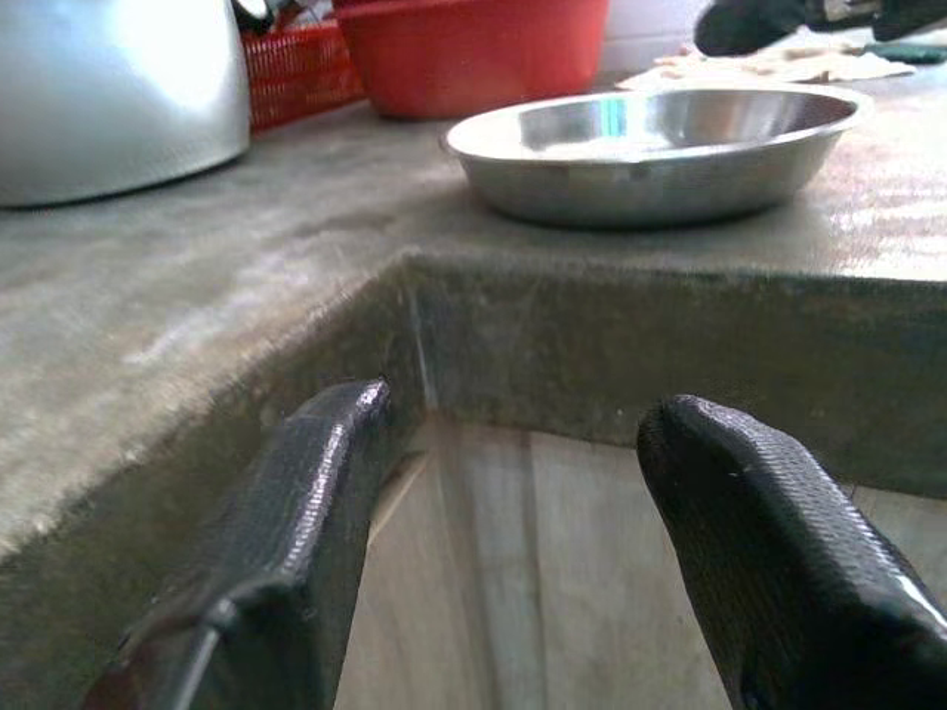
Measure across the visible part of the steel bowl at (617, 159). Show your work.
True span ~ 13.0 cm
Edge pixels: (465, 169), (831, 147)
Span in pixels = sqrt((831 - 465)**2 + (169 - 147)**2) = 367 px
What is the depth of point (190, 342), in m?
0.18
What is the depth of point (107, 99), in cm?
34.4
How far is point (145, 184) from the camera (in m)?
0.38
